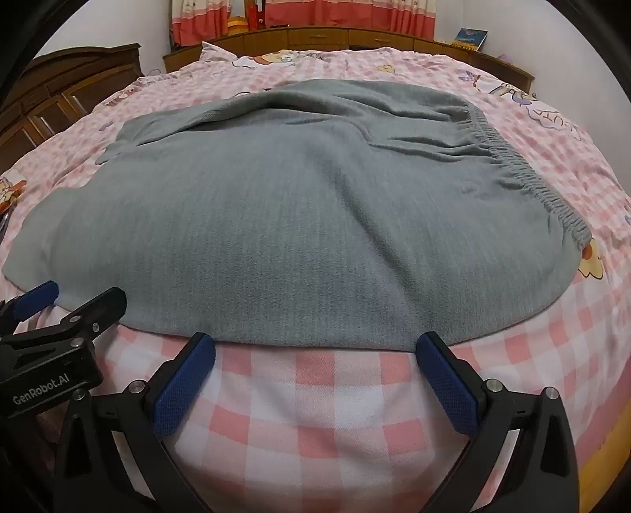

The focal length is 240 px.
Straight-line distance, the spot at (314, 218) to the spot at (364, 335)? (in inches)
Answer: ~2.4 inches
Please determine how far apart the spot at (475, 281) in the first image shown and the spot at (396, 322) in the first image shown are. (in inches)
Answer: ~1.9 inches
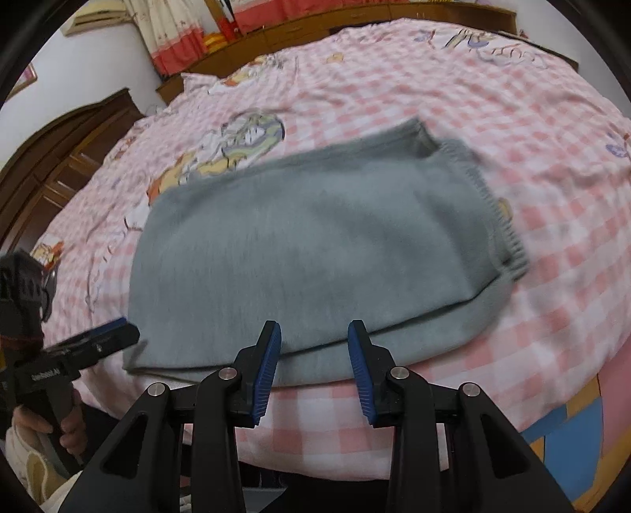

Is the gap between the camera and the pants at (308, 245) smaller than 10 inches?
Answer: Yes
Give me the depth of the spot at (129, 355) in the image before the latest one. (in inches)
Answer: ~3.5 inches
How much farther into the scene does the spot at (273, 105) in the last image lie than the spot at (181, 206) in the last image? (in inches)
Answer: ~4.8 inches
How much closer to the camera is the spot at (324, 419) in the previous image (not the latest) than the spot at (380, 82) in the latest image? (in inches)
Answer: 8.2 inches
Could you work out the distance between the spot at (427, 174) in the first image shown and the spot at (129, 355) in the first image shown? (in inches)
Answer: ~8.9 inches
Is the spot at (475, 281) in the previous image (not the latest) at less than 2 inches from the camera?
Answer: No
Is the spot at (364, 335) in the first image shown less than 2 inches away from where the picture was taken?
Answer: No
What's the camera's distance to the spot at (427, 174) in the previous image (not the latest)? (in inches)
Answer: ~6.4 inches
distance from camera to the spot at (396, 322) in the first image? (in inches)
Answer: ~4.0 inches
